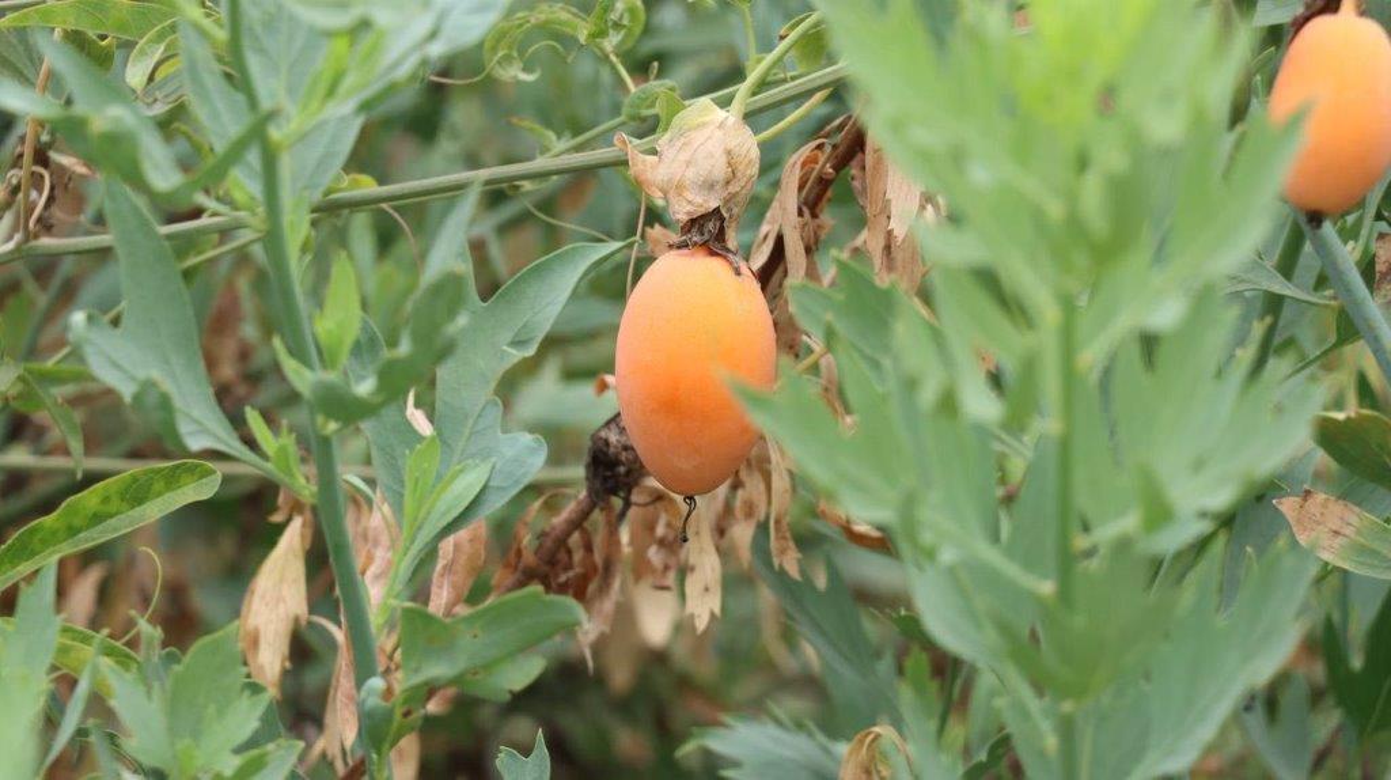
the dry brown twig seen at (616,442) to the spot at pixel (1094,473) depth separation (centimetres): 20.7
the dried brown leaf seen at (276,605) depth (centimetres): 68.9
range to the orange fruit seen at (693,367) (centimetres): 57.0
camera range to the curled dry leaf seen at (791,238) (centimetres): 65.5
